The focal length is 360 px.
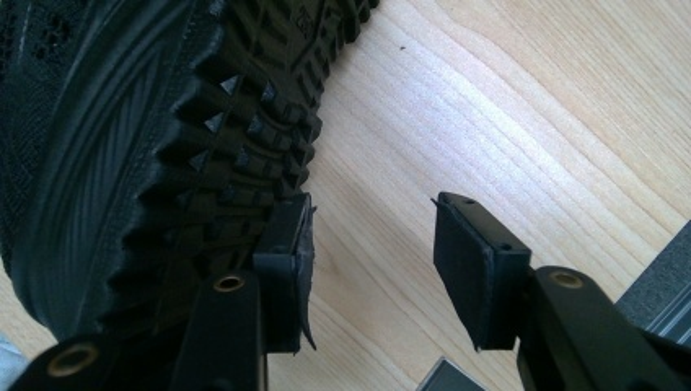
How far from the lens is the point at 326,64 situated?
136mm

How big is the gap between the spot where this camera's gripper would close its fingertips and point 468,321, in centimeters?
4.3

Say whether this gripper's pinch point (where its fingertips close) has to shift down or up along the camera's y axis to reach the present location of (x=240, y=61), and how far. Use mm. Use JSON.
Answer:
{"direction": "up", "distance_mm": 37}

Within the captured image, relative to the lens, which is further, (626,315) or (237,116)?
(626,315)

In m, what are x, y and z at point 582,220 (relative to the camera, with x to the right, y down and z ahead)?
(0.110, 0.012, 0.163)

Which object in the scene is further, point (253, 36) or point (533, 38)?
point (533, 38)

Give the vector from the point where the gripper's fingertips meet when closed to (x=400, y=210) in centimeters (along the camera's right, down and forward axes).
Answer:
(1.6, 0.1, 4.8)

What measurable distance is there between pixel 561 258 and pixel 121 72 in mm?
180

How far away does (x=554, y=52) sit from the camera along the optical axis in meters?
0.167

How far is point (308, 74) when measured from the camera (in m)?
0.124

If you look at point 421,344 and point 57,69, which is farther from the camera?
point 421,344

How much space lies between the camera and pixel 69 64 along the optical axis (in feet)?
0.267

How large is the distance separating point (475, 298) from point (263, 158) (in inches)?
2.81

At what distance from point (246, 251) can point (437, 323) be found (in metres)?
0.100

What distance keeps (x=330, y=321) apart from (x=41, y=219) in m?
0.112

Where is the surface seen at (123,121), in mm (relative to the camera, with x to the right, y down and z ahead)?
(-47, -16, 74)

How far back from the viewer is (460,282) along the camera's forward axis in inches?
3.42

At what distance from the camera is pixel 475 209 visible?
9.2 cm

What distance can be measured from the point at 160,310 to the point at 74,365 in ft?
0.109

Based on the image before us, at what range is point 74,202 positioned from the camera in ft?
0.248

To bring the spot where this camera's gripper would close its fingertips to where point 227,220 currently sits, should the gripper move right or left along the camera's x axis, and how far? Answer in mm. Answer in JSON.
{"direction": "left", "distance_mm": 44}

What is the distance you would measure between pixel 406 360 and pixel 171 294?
11.1 centimetres

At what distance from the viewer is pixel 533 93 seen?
6.52 inches

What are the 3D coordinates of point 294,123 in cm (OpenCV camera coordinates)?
(-1.7, -2.4, 11.9)

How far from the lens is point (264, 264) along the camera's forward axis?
7.2 centimetres
